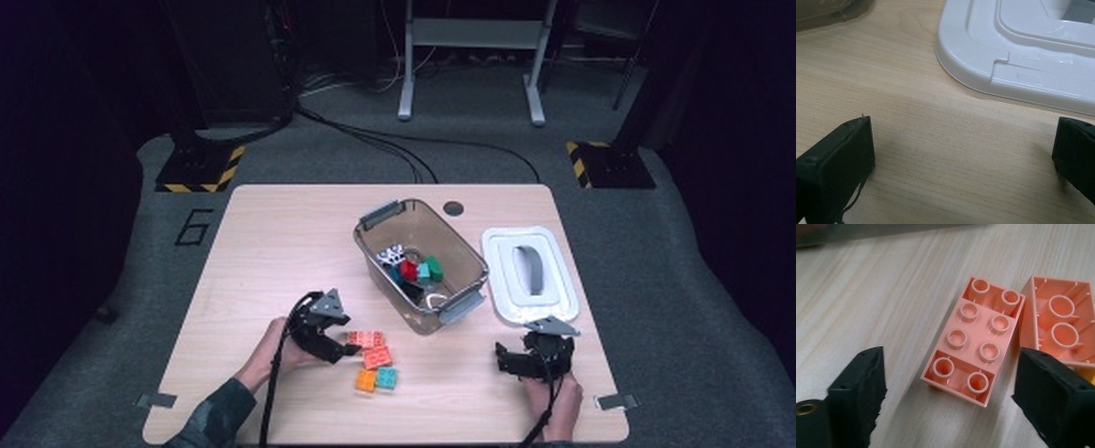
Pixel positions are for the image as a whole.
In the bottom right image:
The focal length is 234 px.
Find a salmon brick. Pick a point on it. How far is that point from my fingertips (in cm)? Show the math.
Where the fingertips would meet: at (950, 368), depth ~ 11.4 cm
Salmon brick: at (972, 345), depth ~ 11.4 cm
Forward = object depth - fingertip depth = 11.4 - 11.4 = 0.0 cm
Right of the fingertips ~ 1.1 cm
Down from the fingertips ~ -1.1 cm
Straight-line distance = sqrt(forward**2 + right**2 + down**2) = sqrt(0.0**2 + 1.1**2 + (-1.1)**2) = 1.6 cm
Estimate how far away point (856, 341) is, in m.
0.13
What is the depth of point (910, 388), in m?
0.12
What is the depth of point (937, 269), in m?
0.15
